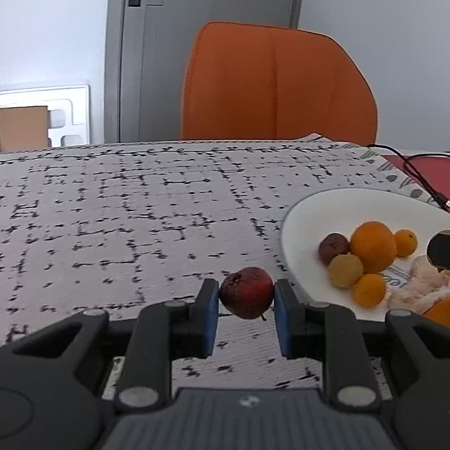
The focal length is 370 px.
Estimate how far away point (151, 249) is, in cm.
28.1
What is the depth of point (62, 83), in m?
1.412
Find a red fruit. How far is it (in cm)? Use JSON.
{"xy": [247, 291], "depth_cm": 13.8}
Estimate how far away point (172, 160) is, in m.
0.434
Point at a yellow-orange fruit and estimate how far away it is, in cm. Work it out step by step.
Position in the image: (344, 268)
Edges: (331, 283), (357, 257)
Apparent size = sqrt((357 - 331)^2 + (283 - 257)^2) = 37 px
Physical size ≈ 2.7 cm
Distance from the camera = focal length * physical size / apparent size = 370 * 2.7 / 37 = 27.0 cm
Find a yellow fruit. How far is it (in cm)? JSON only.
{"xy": [369, 291], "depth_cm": 24.6}
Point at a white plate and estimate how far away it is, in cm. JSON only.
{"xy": [320, 214], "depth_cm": 31.1}
